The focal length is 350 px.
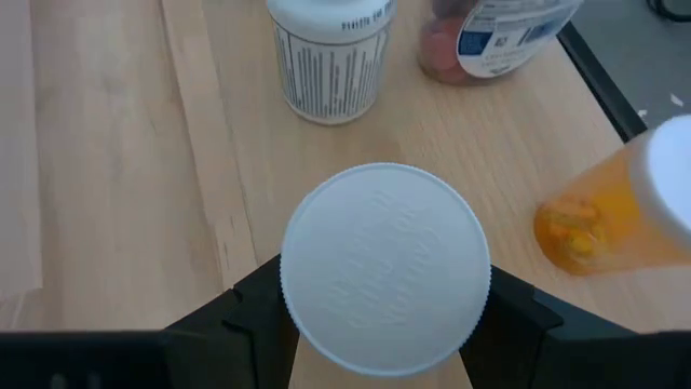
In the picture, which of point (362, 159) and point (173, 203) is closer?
point (362, 159)

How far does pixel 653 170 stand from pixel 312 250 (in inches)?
4.21

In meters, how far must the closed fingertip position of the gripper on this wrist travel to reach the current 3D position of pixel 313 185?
0.068

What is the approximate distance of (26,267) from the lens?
292mm

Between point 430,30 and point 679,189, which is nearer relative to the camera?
point 679,189

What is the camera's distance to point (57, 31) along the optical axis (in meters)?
0.379

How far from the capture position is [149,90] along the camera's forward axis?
0.357 metres

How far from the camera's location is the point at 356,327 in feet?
0.237

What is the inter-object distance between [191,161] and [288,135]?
0.634ft

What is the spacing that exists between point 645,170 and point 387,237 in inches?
3.55

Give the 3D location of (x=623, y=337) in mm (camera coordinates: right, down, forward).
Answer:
(36, 18, 44)

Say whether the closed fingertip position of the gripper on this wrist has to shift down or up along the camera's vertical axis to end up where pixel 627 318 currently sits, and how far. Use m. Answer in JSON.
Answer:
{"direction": "down", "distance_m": 0.035}

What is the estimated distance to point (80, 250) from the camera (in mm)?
298

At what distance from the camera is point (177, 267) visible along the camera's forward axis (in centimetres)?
29.7

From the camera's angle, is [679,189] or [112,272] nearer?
[679,189]

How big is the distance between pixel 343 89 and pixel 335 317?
0.107 m

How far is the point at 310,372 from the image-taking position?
0.470 ft

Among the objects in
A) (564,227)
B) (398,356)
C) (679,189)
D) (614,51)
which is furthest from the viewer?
(614,51)

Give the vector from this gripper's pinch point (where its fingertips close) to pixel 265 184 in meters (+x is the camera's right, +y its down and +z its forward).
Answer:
(-0.047, -0.024, 0.058)

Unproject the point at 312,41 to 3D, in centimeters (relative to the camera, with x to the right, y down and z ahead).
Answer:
(-1.1, -5.6, 12.6)

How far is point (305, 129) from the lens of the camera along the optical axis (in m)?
0.179

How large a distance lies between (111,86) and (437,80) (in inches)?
13.31

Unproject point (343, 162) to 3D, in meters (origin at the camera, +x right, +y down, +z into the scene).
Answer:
(0.001, -0.017, 0.173)

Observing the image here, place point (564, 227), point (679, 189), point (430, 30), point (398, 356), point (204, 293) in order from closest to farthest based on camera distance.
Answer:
point (398, 356) < point (679, 189) < point (564, 227) < point (430, 30) < point (204, 293)

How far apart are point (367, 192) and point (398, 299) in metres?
0.024

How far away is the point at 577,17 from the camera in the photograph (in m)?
1.480

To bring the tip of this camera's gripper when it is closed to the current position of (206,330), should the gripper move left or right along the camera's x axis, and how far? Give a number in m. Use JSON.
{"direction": "left", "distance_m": 0.033}
